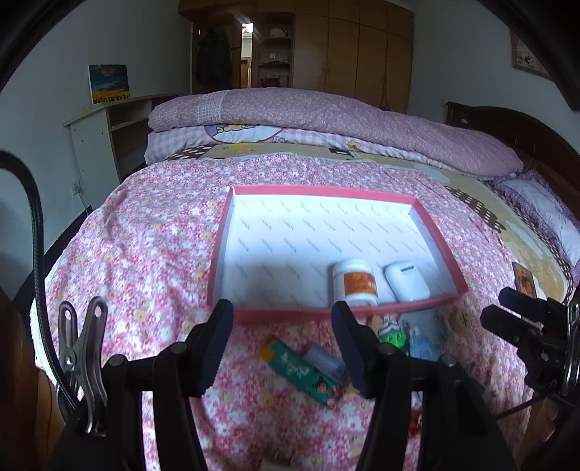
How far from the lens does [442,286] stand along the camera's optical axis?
0.225 m

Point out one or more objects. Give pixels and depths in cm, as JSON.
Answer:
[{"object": "small grey tube", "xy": [326, 361], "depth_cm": 16.3}, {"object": "green packet", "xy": [299, 370], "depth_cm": 15.8}, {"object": "flowered bedspread", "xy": [145, 261], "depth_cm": 22.3}]

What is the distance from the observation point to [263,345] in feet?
0.588

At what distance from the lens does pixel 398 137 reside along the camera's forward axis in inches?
26.81

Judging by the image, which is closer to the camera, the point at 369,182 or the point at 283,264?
the point at 283,264

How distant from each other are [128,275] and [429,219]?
39.6cm

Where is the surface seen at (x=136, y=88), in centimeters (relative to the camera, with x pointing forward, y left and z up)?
(128.9, 130.9, 144.9)

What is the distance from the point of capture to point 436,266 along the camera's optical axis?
24.5cm

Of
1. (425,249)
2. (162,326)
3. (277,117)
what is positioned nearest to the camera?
(162,326)

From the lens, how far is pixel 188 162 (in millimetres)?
440

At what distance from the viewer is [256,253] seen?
0.800ft

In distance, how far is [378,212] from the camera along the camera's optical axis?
310mm

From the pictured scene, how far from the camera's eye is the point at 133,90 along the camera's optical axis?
1256mm

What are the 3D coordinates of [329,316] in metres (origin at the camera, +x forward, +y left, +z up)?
(0.184, -0.043, -0.059)

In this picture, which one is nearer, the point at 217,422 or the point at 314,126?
the point at 217,422

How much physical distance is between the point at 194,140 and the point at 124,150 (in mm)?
786

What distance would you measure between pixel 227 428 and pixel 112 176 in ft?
4.578

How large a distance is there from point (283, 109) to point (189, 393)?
2.557 ft
